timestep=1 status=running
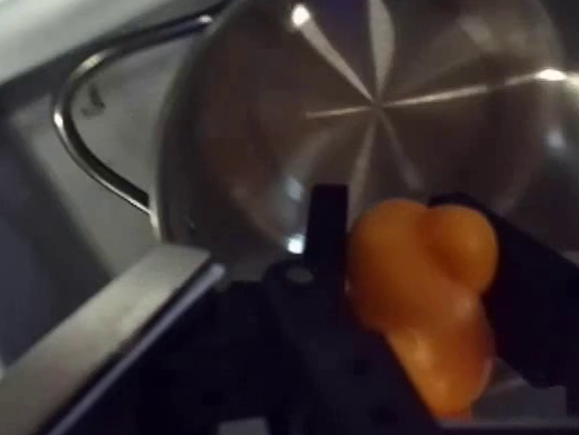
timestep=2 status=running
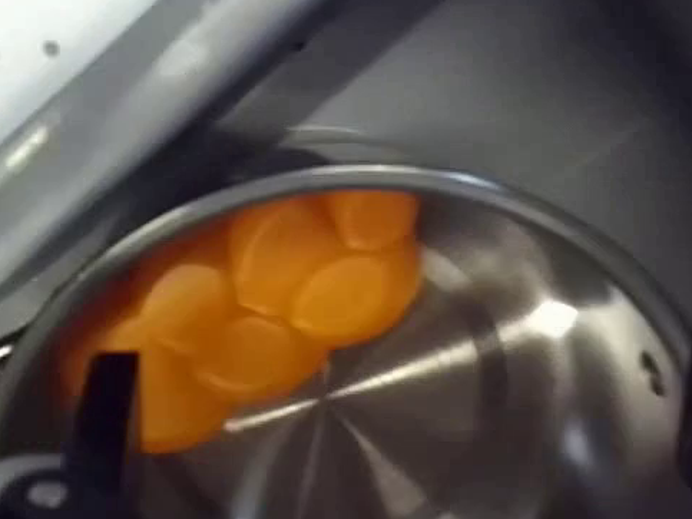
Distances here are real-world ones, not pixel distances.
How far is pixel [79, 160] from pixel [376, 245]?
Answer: 51 millimetres
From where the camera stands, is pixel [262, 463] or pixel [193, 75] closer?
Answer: pixel [193, 75]
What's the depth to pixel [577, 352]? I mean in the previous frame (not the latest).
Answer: 121 millimetres
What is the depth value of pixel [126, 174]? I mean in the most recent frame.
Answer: 157 millimetres
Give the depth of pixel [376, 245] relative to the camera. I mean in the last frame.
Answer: 174 millimetres
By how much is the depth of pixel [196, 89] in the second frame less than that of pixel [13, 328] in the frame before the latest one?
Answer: 68 millimetres
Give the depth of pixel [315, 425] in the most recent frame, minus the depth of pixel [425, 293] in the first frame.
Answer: 56 millimetres
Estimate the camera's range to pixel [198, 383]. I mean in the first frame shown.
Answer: 112 millimetres
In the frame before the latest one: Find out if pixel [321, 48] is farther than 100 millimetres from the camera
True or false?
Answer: true
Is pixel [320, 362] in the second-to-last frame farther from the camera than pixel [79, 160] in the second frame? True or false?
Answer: false
